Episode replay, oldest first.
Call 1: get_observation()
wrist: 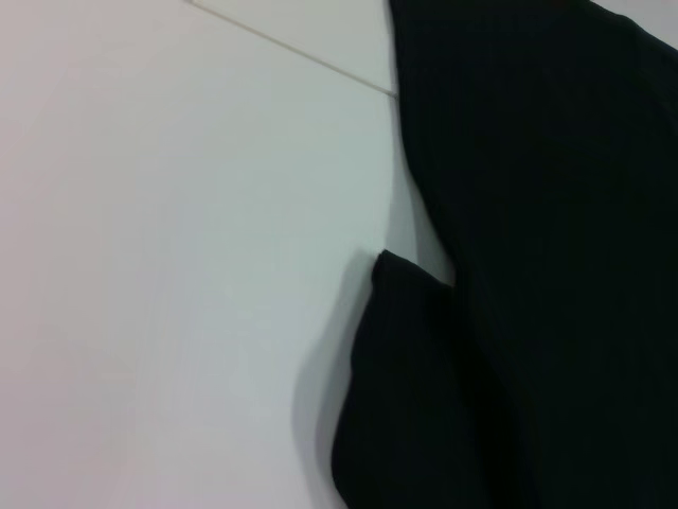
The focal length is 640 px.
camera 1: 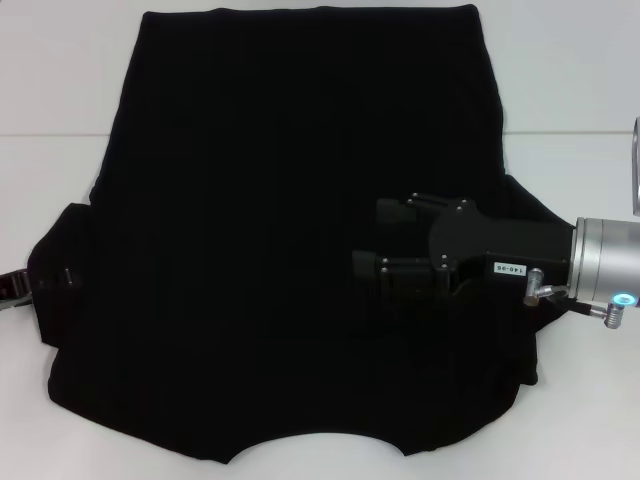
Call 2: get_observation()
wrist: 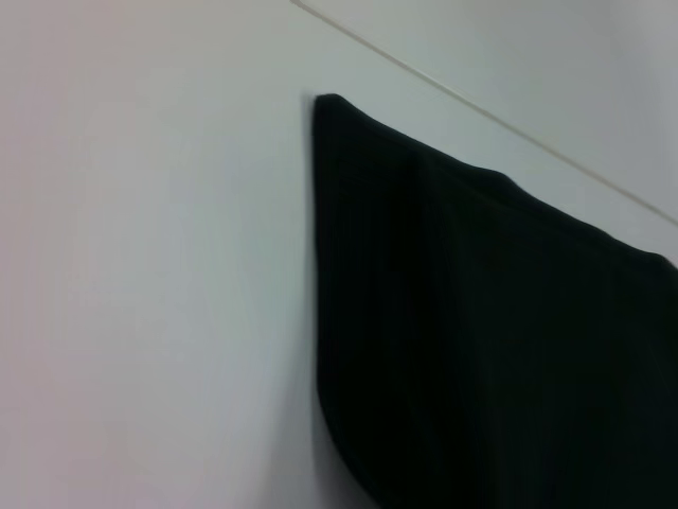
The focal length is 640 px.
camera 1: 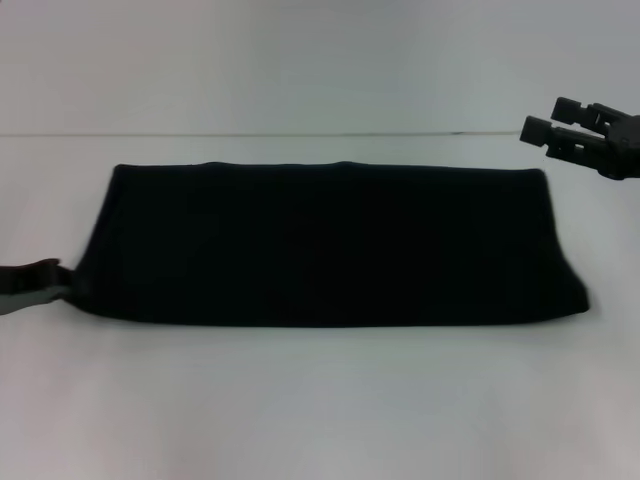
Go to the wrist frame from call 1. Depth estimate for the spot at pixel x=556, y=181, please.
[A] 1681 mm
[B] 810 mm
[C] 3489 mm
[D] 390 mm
[D]
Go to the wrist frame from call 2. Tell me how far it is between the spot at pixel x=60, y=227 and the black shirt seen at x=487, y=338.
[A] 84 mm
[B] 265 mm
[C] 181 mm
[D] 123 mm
[C]
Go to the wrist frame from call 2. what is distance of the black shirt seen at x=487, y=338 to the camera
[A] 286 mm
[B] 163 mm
[A]
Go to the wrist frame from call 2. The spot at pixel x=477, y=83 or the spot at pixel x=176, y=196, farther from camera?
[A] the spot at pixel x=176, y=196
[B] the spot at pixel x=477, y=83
[B]
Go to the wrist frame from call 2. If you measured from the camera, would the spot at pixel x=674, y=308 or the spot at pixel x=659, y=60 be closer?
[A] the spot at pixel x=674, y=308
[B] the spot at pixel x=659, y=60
[A]
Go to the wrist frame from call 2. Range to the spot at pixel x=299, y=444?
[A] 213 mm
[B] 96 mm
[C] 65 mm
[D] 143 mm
[A]
